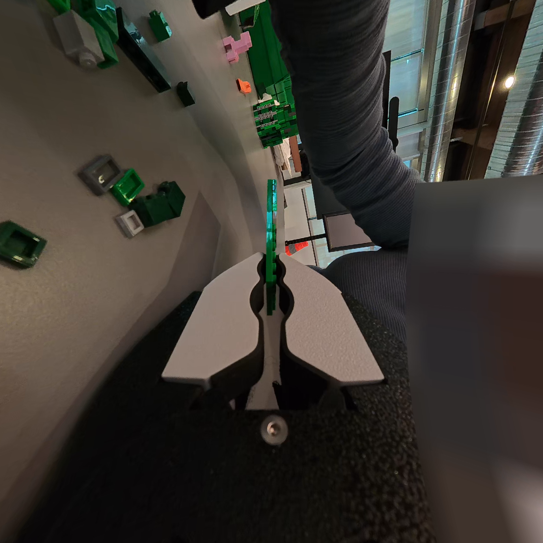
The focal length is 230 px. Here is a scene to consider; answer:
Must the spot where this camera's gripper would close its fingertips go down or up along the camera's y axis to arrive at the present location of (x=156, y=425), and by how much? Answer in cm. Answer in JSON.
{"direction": "down", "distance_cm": 4.5}

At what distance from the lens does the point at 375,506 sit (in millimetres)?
40

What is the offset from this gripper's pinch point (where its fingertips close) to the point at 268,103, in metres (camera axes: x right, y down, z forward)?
(-0.007, -0.356, 0.352)

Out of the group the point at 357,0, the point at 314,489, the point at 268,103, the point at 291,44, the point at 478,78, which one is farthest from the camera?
the point at 478,78

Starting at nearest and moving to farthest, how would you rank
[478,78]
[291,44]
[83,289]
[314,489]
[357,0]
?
[314,489] → [83,289] → [357,0] → [291,44] → [478,78]

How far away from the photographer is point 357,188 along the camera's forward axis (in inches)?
12.55

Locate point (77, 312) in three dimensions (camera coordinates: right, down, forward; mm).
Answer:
(-54, 12, 64)

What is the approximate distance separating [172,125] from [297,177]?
10.449 feet

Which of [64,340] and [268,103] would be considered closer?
[64,340]

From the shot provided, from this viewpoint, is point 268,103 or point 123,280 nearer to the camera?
point 123,280

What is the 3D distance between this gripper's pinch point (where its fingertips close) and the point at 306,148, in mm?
197

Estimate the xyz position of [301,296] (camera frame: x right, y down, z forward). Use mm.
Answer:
(12, 10, 94)

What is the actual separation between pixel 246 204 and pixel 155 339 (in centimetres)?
23.2

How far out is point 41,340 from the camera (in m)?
0.06

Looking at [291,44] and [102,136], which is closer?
[102,136]

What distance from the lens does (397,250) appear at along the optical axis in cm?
42.3

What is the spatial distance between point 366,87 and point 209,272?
0.20 m

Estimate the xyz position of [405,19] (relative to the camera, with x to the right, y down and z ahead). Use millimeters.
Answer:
(1839, -3447, 3121)

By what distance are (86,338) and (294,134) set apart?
57.0 centimetres

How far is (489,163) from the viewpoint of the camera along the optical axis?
247.6 centimetres

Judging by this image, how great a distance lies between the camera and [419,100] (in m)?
3.66

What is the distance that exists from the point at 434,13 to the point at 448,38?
645mm

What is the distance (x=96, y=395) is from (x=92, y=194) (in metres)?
0.06

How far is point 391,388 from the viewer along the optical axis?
0.06 m

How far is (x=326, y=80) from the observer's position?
18.1 cm

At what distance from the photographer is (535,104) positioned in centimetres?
193.5

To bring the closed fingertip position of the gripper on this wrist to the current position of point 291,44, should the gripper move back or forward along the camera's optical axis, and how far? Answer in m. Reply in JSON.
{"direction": "forward", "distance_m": 0.020}
